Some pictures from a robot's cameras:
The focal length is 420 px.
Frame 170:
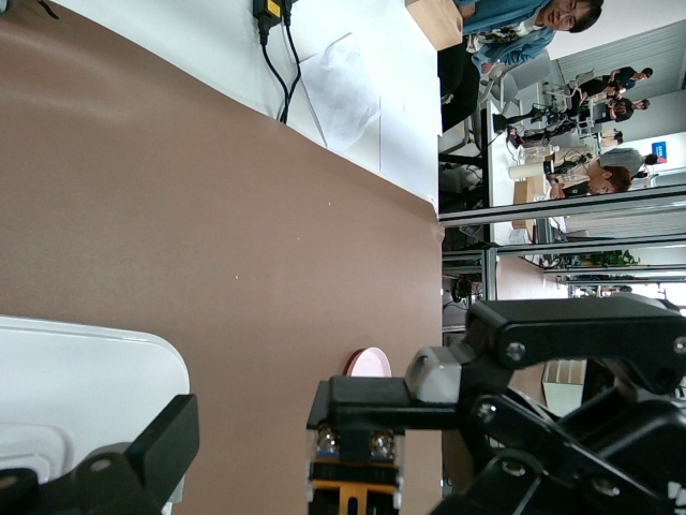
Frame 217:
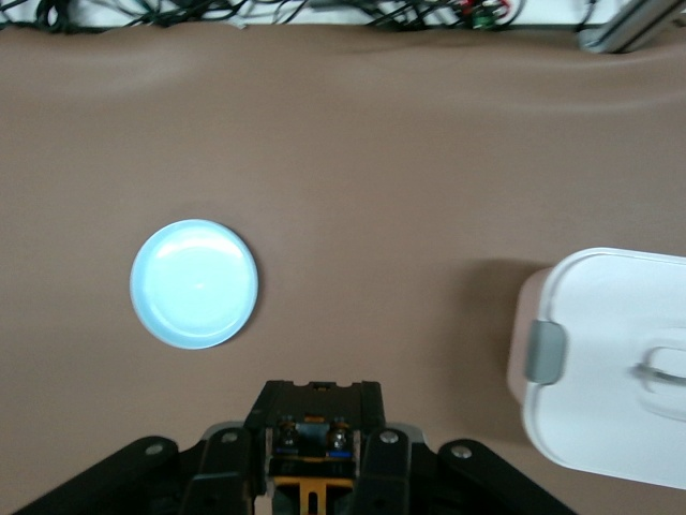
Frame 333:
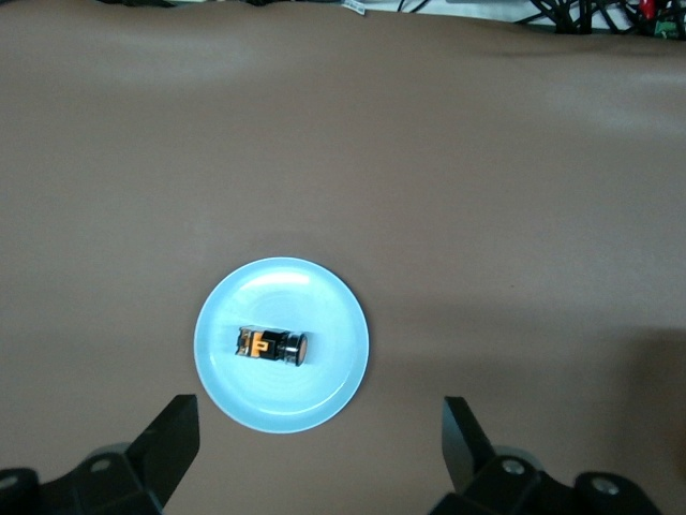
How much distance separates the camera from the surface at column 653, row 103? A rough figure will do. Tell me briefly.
463 mm, roughly.

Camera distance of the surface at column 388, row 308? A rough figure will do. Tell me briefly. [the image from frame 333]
The depth is 458 mm.

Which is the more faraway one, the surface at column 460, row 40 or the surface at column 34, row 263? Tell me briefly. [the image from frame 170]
Probably the surface at column 460, row 40.

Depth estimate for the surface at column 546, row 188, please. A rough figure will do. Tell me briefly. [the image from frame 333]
Close to 461 mm.

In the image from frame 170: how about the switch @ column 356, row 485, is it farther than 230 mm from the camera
no

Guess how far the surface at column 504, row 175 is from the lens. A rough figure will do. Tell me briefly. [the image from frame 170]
Roughly 2100 mm.

